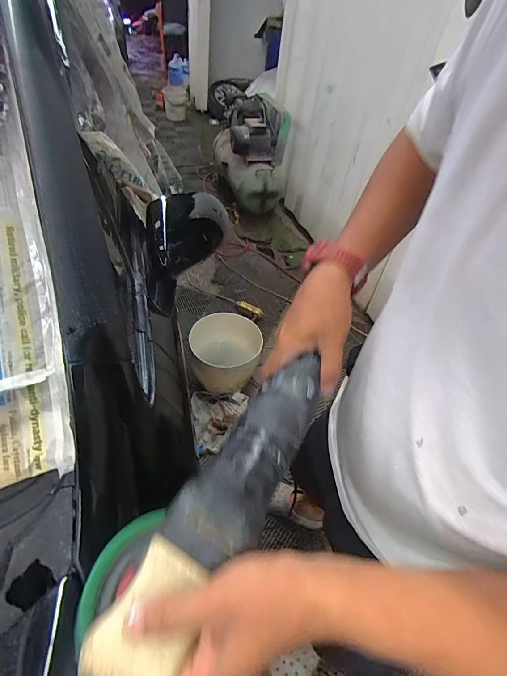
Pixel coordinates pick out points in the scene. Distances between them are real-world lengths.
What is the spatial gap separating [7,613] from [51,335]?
0.865 feet

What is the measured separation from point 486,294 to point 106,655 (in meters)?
0.343

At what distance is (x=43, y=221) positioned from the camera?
43.3 cm

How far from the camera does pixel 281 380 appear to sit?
0.373 meters

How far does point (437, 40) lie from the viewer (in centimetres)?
138.8

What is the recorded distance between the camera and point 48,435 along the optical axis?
37.4 centimetres

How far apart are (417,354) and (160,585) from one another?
26.5cm

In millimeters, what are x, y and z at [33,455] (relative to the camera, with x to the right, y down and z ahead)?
(-230, 123, 364)

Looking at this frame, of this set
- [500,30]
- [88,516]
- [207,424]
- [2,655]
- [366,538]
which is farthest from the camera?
[207,424]

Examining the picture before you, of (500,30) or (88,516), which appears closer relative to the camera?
(500,30)

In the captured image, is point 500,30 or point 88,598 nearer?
point 500,30

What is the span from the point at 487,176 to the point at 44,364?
1.446 feet

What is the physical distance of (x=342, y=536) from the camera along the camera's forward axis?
1.803ft

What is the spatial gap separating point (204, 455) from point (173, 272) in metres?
0.949

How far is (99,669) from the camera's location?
224 mm

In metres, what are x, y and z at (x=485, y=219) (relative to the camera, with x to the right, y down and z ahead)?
(0.153, -0.078, 0.229)

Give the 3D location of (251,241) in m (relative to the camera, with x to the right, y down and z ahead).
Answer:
(-0.012, -0.744, 2.675)

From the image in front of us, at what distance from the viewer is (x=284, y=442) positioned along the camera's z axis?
33.6cm

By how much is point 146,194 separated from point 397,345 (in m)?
0.527

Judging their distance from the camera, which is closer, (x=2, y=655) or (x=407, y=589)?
(x=407, y=589)

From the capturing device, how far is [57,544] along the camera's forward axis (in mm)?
341

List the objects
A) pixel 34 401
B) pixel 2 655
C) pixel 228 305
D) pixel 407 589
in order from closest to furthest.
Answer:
pixel 407 589 < pixel 2 655 < pixel 34 401 < pixel 228 305

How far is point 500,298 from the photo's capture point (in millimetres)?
220
